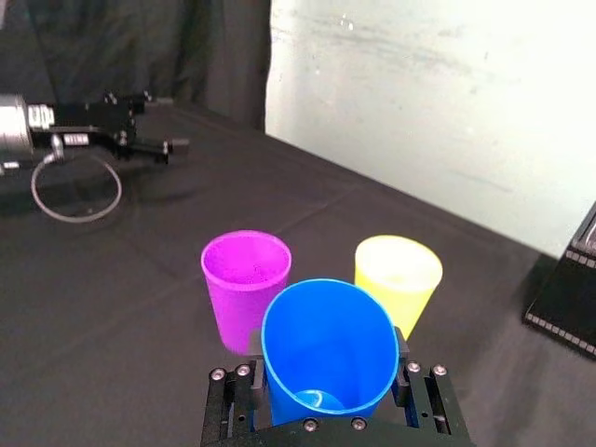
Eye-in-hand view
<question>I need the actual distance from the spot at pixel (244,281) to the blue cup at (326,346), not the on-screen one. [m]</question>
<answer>~0.131 m</answer>
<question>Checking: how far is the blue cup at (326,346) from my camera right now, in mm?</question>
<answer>About 186 mm.</answer>
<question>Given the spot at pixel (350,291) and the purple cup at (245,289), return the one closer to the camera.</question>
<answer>The spot at pixel (350,291) is closest.</answer>
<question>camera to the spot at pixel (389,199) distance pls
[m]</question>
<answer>About 0.523 m from the camera.</answer>
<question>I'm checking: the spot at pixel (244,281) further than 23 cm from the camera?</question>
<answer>yes</answer>
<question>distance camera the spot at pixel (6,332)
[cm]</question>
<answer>28.7 cm from the camera.</answer>
